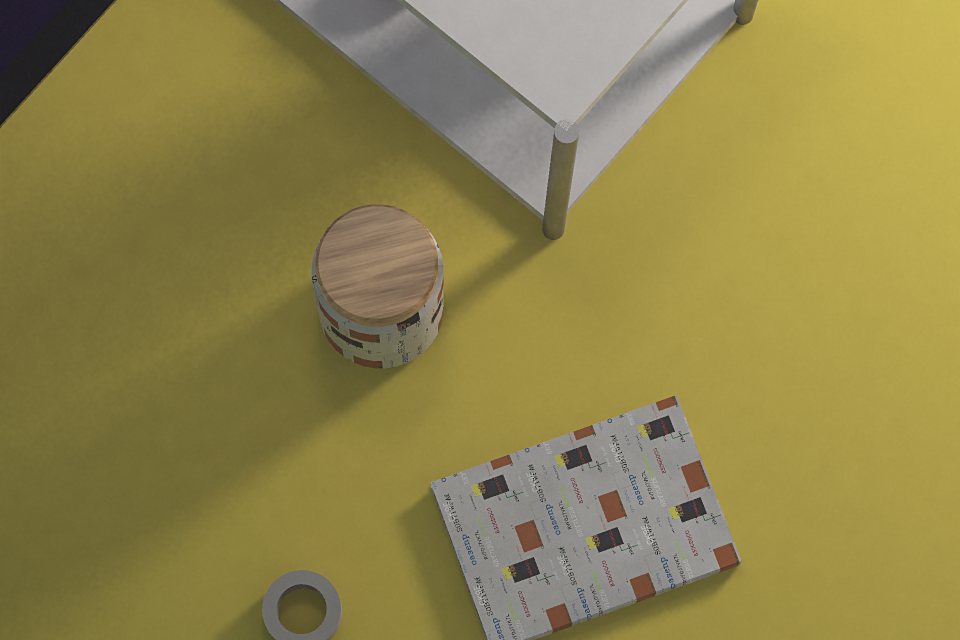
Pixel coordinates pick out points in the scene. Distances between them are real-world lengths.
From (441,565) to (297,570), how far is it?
94mm

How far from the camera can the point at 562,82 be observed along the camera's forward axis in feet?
5.133

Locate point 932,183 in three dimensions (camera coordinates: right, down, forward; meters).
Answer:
(0.304, -0.092, 1.769)

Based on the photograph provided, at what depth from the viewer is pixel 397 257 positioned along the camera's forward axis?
5.347ft

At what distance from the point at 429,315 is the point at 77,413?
0.821 ft

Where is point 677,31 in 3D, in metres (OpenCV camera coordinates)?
(0.134, -0.195, 1.781)

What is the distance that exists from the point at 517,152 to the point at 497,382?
15.6cm

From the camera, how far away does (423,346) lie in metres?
1.715

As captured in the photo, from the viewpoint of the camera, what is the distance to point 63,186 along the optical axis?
5.780ft

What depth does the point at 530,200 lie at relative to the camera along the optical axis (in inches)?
68.92

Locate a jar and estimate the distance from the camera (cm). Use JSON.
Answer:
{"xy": [379, 286], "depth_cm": 162.5}

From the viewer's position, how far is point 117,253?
1751 millimetres

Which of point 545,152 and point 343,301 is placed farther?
point 545,152

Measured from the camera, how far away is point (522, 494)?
1.700 m

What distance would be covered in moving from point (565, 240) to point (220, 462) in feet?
0.893

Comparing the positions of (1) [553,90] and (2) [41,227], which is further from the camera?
(2) [41,227]

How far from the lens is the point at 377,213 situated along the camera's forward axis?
163.7cm

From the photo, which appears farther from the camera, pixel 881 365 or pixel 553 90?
pixel 881 365
